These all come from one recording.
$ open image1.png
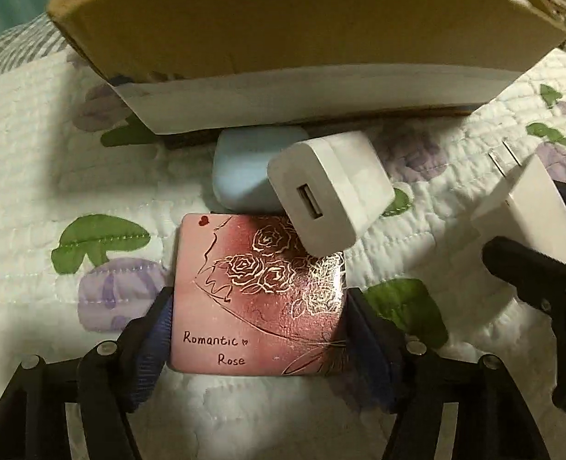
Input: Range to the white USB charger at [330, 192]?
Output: 0.089 meters
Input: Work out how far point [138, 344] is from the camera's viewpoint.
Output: 0.074 meters
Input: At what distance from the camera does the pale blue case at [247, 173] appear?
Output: 0.119 meters
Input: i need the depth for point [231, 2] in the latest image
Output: 0.057 meters
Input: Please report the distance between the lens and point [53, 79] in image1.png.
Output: 0.139 meters
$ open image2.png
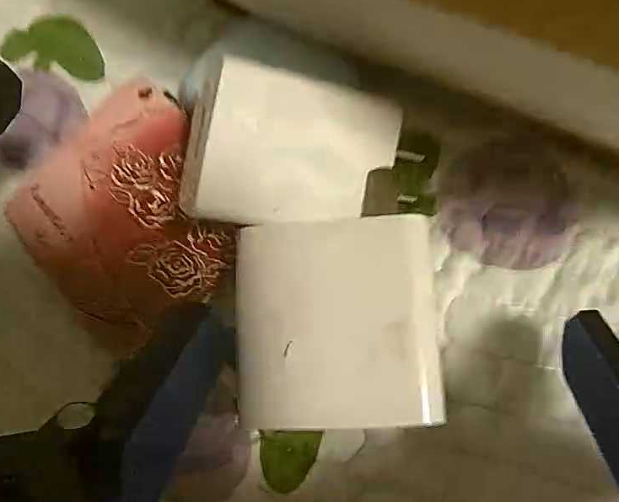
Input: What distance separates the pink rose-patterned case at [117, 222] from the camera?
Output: 0.149 meters
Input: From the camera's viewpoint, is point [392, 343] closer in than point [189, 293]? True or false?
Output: True
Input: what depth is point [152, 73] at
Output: 0.169 meters
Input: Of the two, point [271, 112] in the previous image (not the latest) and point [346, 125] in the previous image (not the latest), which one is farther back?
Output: Point [346, 125] in the previous image (not the latest)
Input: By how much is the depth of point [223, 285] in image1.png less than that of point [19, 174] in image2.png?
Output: 0.054 meters
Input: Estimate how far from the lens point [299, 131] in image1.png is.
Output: 0.131 meters
